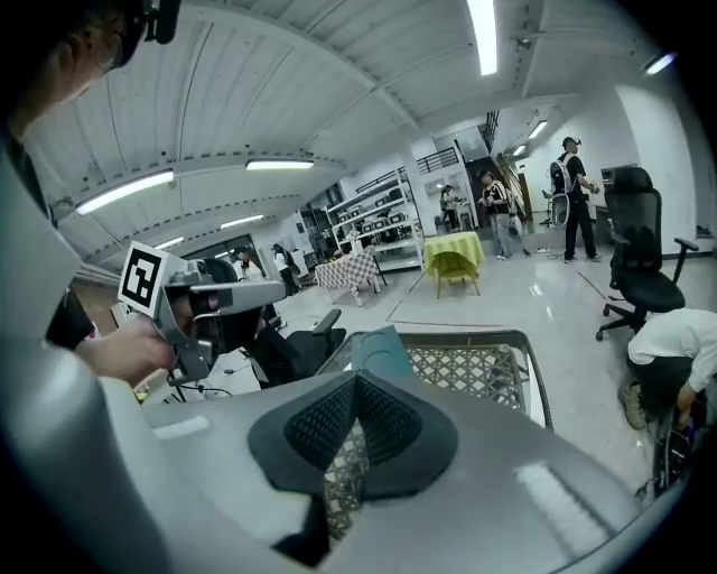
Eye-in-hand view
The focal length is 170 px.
[request] What's the depth to the point at (437, 306)? Tell me briefly.
[reply] Around 1.88 m.
[request] Compute the depth of the point at (485, 362) in camera coordinates. Tell me briefly.
[reply] Approximately 0.37 m.
[request] What depth does the camera see the point at (512, 308) at? Tell me briefly.
[reply] Roughly 1.31 m.
[request] Distance of the point at (298, 141) from the lens? Tell me briefly.
[reply] 2.18 m, roughly.
[request] Tell which is farther away: the point at (410, 257) or the point at (328, 283). Tell me briefly.
[reply] I'd go with the point at (410, 257).
